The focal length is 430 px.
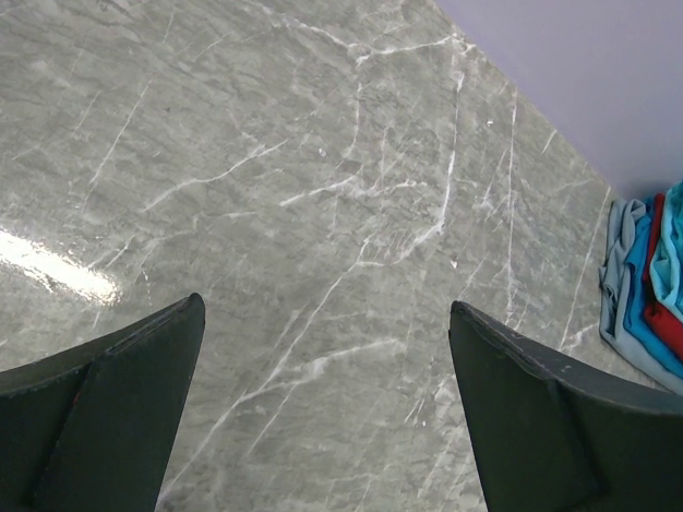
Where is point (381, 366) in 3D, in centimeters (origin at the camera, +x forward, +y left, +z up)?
(36.6, -3.4, -9.5)

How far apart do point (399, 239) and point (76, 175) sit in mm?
263

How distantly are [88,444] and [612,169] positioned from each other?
0.742 metres

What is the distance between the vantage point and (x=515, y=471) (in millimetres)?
92

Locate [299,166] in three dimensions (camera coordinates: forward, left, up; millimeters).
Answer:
(358, 35, 75)

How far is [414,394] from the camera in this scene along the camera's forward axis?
380mm

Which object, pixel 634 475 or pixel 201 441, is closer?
pixel 634 475

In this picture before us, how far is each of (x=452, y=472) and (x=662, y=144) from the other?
51.9cm

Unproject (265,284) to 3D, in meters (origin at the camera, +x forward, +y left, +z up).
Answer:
(0.323, 0.057, -0.021)

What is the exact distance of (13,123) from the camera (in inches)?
9.98

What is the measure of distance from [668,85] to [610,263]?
9.25 inches

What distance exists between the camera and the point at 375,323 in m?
0.371

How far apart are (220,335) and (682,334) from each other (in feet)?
1.889

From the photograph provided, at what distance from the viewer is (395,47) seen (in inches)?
17.73

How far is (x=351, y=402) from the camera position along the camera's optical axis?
34.4cm

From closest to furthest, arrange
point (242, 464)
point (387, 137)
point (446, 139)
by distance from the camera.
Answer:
point (242, 464) < point (387, 137) < point (446, 139)

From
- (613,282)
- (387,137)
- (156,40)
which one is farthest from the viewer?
(613,282)

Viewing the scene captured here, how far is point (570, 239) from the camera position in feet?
1.873

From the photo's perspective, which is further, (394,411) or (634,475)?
(394,411)

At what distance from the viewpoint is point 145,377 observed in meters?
0.106

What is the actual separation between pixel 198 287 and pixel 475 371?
222 mm

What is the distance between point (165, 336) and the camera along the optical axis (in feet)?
0.384

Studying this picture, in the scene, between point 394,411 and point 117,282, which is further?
point 394,411
